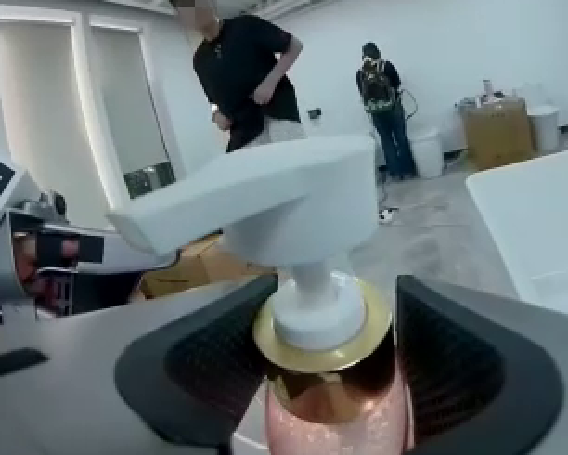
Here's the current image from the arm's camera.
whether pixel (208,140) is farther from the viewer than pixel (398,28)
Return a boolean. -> true
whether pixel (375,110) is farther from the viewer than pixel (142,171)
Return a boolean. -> false
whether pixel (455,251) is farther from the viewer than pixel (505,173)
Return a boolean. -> true
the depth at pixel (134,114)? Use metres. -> around 2.85 m
